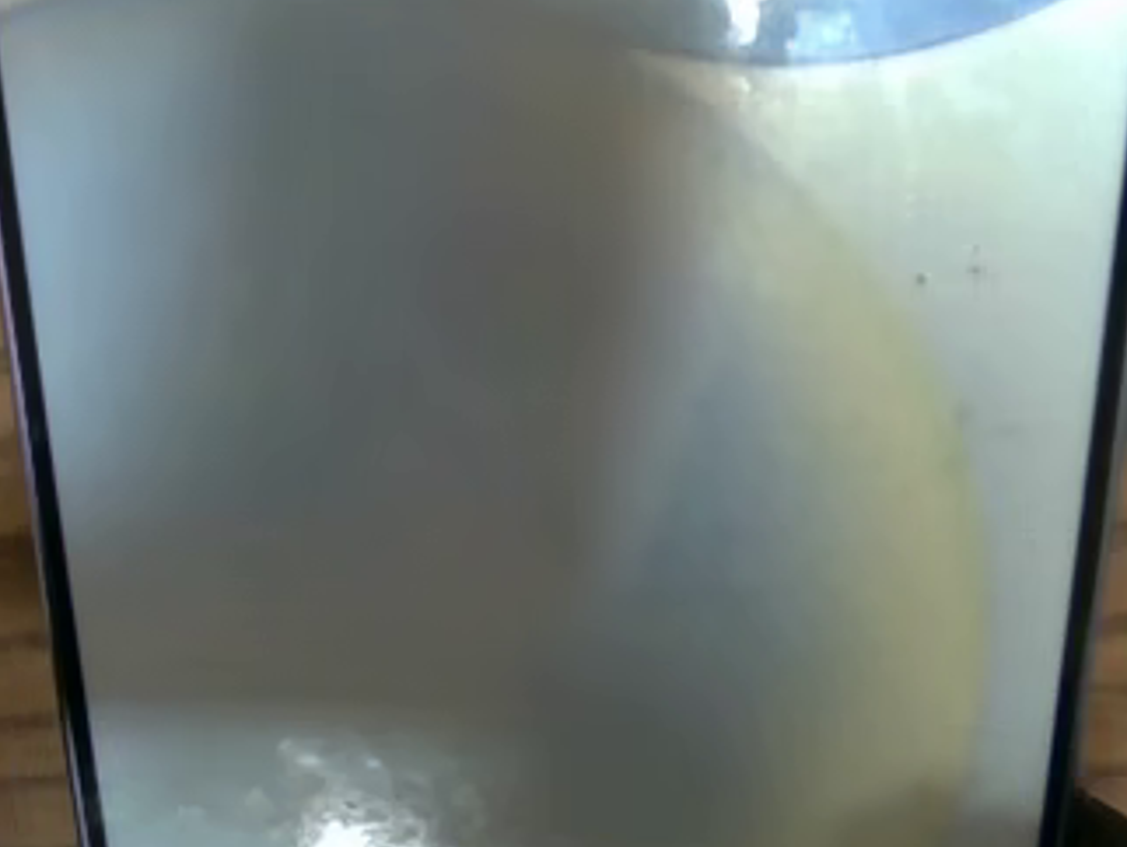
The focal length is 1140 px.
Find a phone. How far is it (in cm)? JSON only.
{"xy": [572, 155], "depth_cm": 7.9}
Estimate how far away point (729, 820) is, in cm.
9.4
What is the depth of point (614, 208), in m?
0.080
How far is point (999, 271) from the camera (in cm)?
8.2
